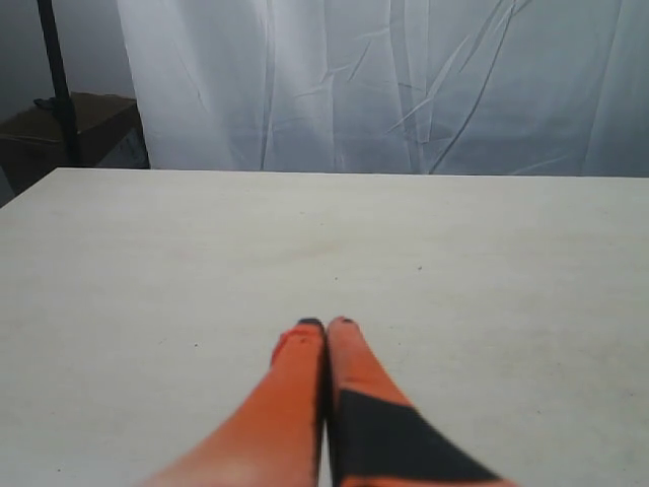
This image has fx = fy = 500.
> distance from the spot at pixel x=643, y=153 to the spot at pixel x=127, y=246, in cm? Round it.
roughly 75cm
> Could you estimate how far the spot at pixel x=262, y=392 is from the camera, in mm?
roughly 83mm
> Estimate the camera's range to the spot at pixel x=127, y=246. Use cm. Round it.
roughly 52cm
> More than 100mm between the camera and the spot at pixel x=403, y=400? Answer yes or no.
no
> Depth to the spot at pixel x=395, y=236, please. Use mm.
roughly 533mm
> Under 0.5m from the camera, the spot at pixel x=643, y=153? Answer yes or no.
no
